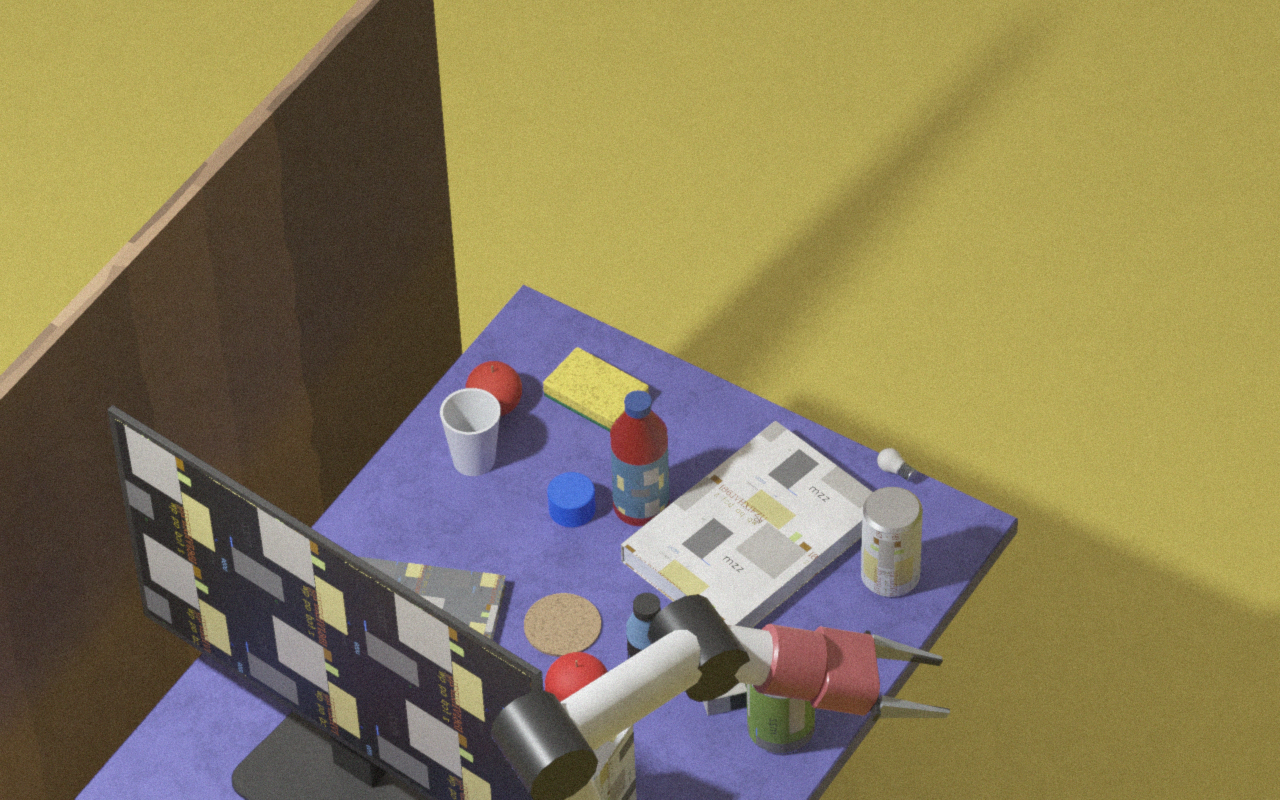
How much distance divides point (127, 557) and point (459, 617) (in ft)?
1.22

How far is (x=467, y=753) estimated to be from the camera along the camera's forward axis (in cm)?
454.2

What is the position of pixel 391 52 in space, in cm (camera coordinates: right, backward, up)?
(-27.7, -494.0, 38.8)

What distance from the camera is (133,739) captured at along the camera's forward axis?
4.83m

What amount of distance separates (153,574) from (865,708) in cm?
79.5

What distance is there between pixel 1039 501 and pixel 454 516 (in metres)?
1.06

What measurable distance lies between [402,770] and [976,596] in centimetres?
123.5

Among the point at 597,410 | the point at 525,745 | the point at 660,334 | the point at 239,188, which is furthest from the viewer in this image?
the point at 660,334

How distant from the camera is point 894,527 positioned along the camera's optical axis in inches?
190.52

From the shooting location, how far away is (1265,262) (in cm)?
604.4

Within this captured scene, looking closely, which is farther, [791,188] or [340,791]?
[791,188]

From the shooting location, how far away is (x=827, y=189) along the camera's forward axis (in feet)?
20.18

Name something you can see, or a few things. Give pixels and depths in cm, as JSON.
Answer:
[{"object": "monitor", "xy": [316, 641], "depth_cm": 460.1}, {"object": "sponge", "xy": [591, 388], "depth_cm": 510.4}]

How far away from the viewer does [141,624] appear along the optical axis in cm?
499.2

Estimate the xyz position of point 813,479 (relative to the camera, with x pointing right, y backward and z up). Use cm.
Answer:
(19.6, -500.1, -9.0)

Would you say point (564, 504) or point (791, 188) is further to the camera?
point (791, 188)

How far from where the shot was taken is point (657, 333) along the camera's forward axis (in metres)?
5.99

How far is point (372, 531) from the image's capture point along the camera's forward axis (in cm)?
500.8
